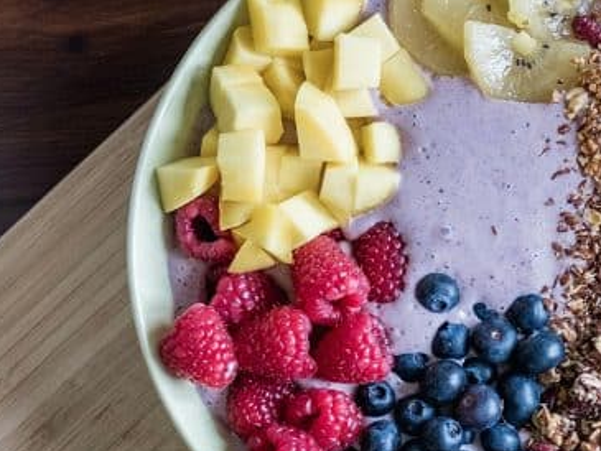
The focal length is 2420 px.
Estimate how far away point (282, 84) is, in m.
0.793
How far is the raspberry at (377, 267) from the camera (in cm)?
78.5
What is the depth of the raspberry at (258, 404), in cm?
78.3
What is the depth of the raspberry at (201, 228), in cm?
79.0
